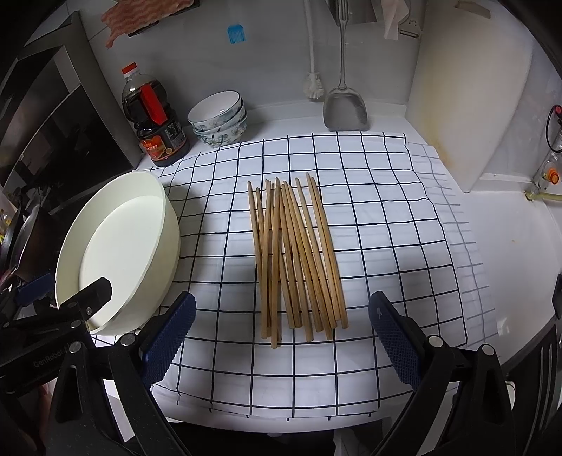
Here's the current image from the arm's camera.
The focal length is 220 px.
I want to know how far the brush located at column 314, row 84 is from the camera.
Answer:
37.8 cm
How far does the spot at pixel column 101, row 176 lie from the point of view of this shot?
Answer:
43.7 cm
So how far away from us is the metal spatula located at column 344, row 105 in this picture?
Answer:
35.3 cm
The checked cloth located at column 386, row 225: less than 70 cm from camera? Yes or no?
Answer:
Yes
how far between the brush located at column 314, row 84 and the spot at pixel column 341, row 383
Answer:
52.8 cm
